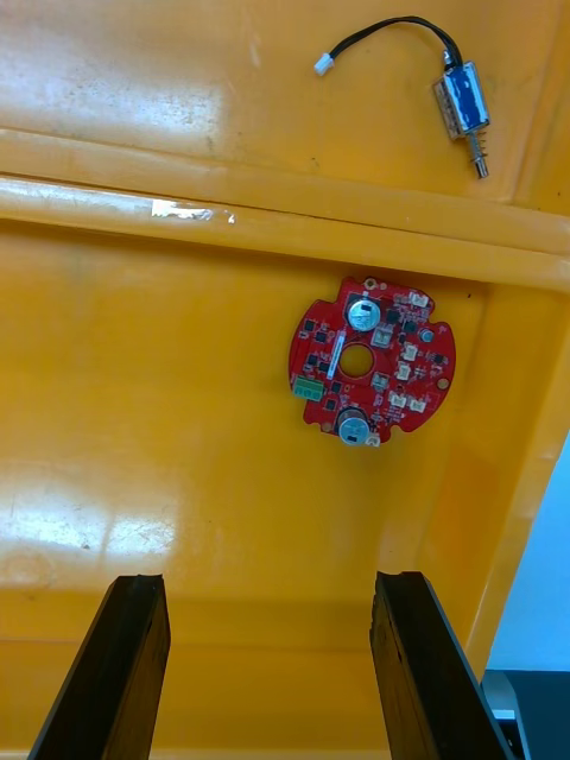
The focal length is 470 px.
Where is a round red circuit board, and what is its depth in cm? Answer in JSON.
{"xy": [371, 360], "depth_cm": 26.3}
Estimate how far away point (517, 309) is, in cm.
23.8
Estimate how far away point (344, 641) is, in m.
0.330
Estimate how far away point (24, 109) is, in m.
0.218
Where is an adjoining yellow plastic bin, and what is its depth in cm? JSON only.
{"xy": [141, 73], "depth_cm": 21.7}
